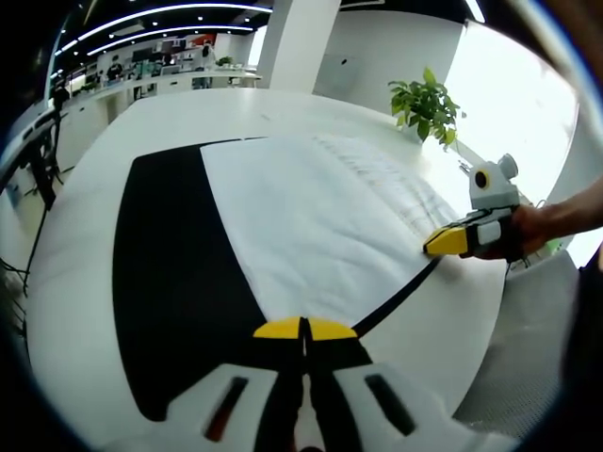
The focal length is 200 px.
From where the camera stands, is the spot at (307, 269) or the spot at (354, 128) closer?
The spot at (307, 269) is nearer.
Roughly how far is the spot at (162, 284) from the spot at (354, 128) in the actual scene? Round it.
I get 0.61m.
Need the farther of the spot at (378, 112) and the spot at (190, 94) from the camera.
That would be the spot at (378, 112).
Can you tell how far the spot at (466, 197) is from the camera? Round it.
0.43m from the camera.
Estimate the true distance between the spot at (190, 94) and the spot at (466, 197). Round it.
Estimated: 1.03m.
